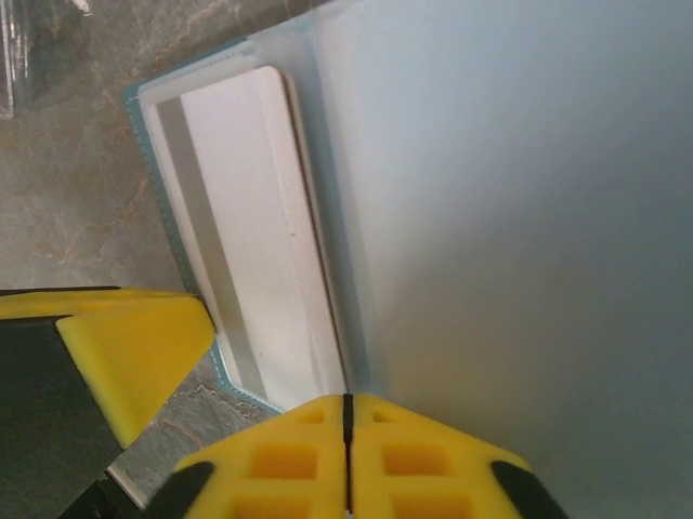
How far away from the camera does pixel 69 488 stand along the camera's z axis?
0.10 meters

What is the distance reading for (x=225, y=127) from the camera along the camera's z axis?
0.10 metres

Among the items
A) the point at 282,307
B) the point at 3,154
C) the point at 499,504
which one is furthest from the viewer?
the point at 3,154

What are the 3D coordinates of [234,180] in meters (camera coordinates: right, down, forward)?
(-0.027, -0.018, 0.099)

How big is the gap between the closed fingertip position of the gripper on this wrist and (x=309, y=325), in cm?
2.2

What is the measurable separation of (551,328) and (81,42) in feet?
0.56

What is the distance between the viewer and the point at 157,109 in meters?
0.11

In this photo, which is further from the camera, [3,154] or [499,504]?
[3,154]

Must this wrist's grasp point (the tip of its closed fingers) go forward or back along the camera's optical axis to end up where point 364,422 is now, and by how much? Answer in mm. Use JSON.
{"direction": "back", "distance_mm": 18}

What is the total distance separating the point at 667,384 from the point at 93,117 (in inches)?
7.38

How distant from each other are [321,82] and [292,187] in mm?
22

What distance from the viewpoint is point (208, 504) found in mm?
53

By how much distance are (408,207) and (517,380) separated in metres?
0.04

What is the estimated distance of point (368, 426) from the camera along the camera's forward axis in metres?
0.07

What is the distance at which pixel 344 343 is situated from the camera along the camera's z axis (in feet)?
0.34

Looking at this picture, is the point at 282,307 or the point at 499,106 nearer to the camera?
the point at 499,106

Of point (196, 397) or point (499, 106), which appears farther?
point (196, 397)

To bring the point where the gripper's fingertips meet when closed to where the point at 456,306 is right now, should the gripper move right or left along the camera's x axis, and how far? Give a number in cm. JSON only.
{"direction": "right", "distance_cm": 2.0}

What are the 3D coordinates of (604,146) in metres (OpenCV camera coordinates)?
(0.035, -0.015, 0.057)

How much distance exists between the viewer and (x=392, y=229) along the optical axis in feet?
0.28

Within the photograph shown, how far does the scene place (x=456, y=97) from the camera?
0.07 m

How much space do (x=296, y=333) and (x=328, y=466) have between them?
4.6 centimetres

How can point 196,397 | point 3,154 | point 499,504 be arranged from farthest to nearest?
1. point 3,154
2. point 196,397
3. point 499,504

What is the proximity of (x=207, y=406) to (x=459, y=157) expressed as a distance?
0.15 m

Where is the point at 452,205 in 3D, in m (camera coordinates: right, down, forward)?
(0.018, -0.009, 0.074)

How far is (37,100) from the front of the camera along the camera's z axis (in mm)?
190

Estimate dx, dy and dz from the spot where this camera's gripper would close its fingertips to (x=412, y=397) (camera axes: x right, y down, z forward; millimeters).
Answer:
(14, -3, 3)
